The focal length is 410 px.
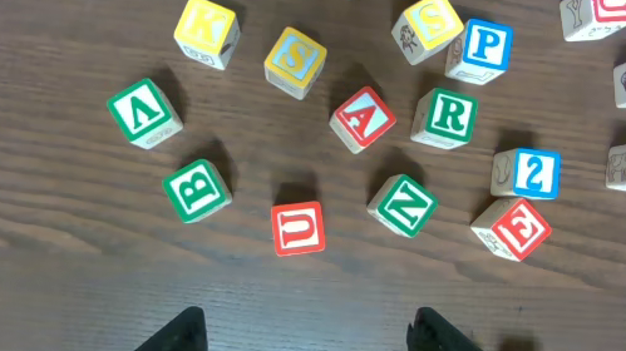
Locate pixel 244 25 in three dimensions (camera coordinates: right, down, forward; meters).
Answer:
(-0.048, -0.104, 0.285)

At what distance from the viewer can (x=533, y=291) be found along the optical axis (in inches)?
11.22

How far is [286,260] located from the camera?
27.4 centimetres

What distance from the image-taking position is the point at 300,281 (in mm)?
274

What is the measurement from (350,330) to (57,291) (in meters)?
0.197

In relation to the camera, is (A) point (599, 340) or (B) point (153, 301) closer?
(B) point (153, 301)

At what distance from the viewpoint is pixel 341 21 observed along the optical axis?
290 mm

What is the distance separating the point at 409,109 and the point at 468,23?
0.065 metres

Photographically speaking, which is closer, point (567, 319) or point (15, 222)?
point (15, 222)

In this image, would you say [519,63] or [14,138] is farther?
[519,63]

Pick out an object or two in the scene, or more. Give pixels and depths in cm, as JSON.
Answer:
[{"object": "cube", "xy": [363, 119], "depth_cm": 25.5}]

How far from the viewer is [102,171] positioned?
270 millimetres

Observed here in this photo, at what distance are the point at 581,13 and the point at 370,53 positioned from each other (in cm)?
14.5

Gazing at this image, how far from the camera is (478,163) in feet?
0.949

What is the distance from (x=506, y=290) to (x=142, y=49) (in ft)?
0.990

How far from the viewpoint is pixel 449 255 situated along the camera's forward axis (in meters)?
0.283

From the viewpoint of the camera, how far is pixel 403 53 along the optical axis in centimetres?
29.2

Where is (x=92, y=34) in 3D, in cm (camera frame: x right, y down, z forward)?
(-15.1, -9.6, 27.7)
